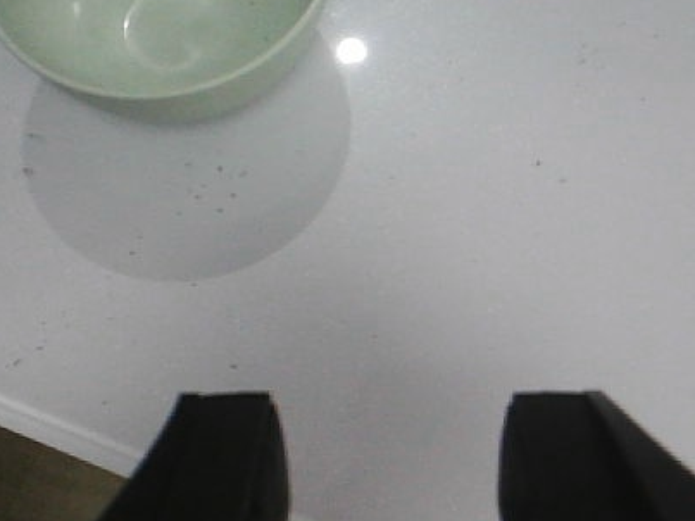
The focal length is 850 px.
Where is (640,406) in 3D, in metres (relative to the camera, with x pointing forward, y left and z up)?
(0.313, -0.108, -0.054)

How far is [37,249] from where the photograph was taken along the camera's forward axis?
1.117 feet

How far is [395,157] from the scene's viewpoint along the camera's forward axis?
34.8 centimetres

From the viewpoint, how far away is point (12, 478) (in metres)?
1.04

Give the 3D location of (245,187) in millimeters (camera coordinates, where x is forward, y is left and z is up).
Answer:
(346, 41, 30)

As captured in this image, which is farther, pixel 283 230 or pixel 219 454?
pixel 283 230

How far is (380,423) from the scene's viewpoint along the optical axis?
31.5cm

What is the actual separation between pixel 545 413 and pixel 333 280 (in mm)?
228

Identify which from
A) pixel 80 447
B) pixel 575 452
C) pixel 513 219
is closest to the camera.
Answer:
pixel 575 452

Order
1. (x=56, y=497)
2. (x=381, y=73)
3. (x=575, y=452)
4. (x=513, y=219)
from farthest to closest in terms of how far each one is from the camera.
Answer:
(x=56, y=497) → (x=381, y=73) → (x=513, y=219) → (x=575, y=452)

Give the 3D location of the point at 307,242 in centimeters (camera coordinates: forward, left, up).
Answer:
(33.8, 1.6, 0.7)

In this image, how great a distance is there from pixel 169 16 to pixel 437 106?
124 mm

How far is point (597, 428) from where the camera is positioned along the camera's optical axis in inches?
4.03

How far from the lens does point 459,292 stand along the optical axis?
32.9 cm

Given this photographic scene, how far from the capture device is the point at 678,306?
1.066ft

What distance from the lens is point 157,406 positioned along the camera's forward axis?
31.9cm

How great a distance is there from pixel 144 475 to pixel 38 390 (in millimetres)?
245

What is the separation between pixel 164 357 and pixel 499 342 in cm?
12.7

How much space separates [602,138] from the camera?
0.35 meters

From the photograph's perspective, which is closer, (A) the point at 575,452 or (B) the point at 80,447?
(A) the point at 575,452

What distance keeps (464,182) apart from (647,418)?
11.4 cm

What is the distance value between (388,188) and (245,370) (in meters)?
0.09

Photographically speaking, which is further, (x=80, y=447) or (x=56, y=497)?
(x=56, y=497)
